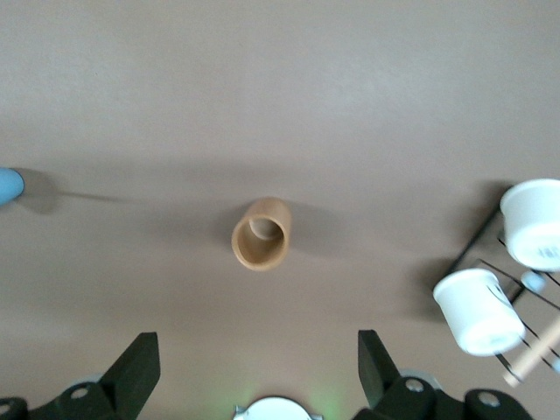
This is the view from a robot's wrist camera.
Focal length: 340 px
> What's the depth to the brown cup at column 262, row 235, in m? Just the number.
0.581
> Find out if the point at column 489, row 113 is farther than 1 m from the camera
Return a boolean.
False
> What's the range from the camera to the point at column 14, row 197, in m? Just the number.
0.596
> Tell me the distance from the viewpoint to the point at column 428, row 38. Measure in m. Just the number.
0.500
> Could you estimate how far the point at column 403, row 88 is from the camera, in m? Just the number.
0.522
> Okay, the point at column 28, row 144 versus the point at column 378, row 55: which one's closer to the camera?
point at column 378, row 55
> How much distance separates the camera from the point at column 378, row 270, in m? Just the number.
0.604
